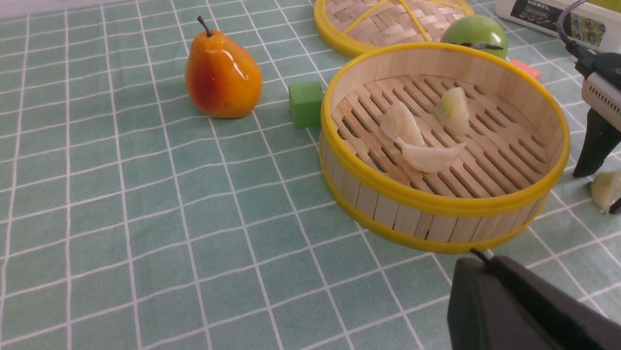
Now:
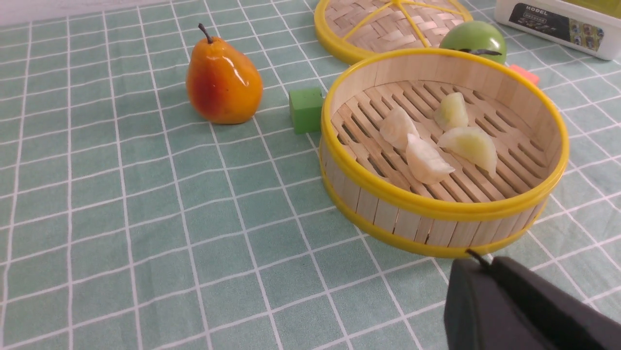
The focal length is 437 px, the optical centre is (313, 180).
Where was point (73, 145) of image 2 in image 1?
[71, 139]
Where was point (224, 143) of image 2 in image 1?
[223, 137]
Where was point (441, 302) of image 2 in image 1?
[441, 298]
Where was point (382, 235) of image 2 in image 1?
[381, 230]
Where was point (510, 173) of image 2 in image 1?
[510, 169]
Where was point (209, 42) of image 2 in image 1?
[209, 35]
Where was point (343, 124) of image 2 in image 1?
[343, 119]
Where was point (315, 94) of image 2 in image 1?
[315, 88]
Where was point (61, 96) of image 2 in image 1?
[60, 90]
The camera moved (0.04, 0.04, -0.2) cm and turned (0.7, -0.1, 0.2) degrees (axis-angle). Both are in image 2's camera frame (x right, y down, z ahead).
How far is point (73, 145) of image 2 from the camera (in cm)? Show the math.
In image 1: (71, 139)
Lens distortion: small
With the camera's turn undone = (71, 139) rotated by (-0.7, 0.1, -0.2) degrees = (72, 145)
Parallax in x = 72 − 73 = -1 px, too small to triangulate
Depth by eye ≈ 46.2 cm
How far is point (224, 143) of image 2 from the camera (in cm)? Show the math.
In image 1: (223, 137)
Lens distortion: small
With the camera's turn undone = (223, 137) rotated by (-0.7, 0.1, -0.2) degrees = (224, 143)
Parallax in x = 224 − 224 = 0 px, too small to triangulate
Depth by eye ≈ 47.0 cm
